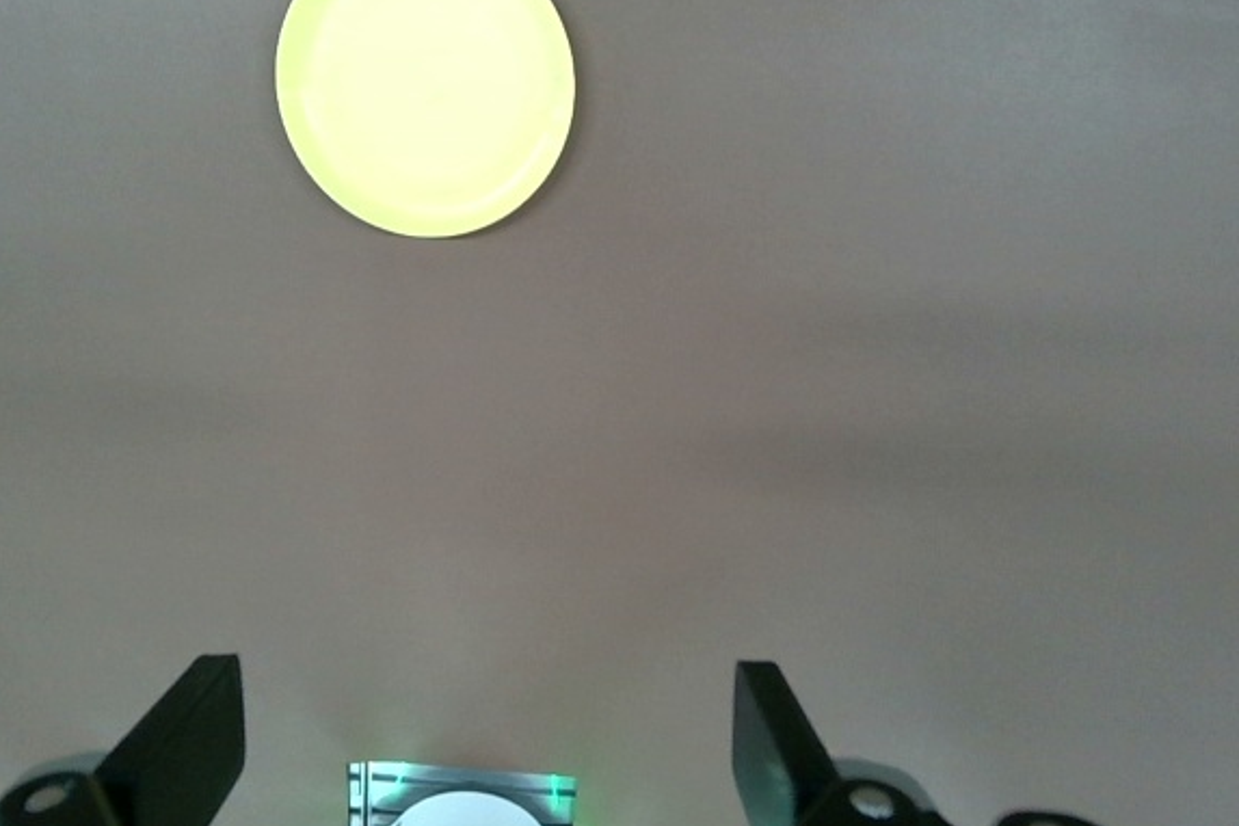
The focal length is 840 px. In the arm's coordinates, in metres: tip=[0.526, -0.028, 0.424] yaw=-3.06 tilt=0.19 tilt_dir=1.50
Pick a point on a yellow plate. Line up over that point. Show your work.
Yellow plate: pixel (424, 50)
Spot straight below the gripper: (547, 278)
Error right in the picture ~ -0.074 m
Error up in the picture ~ 0.146 m
Picture right, in the arm's axes = (cos(yaw), sin(yaw)) = (cos(-3.06), sin(-3.06)) = (-0.997, -0.082)
Picture up, in the arm's axes = (-sin(yaw), cos(yaw)) = (0.082, -0.997)
Move = error right * picture right + error up * picture up = -0.074 * (-0.997, -0.082) + 0.146 * (0.082, -0.997) = (0.086, -0.139) m
New position = tip + move = (0.526, -0.028) + (0.086, -0.139) = (0.612, -0.167) m
Length of the move = sqrt(0.086**2 + (-0.139)**2) = 0.163 m
Lined up before the move (within 0.02 m)? 0.163 >= 0.02, so no
